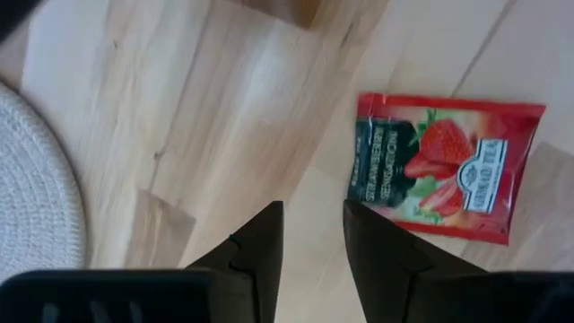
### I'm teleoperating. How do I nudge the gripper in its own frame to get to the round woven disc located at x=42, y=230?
left by 16.8 centimetres / down by 4.7 centimetres / forward by 6.2 centimetres

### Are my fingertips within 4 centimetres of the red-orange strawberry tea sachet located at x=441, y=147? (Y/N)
N

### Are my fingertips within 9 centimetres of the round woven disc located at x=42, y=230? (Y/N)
N

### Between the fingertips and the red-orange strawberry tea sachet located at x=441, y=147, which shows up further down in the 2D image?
the fingertips

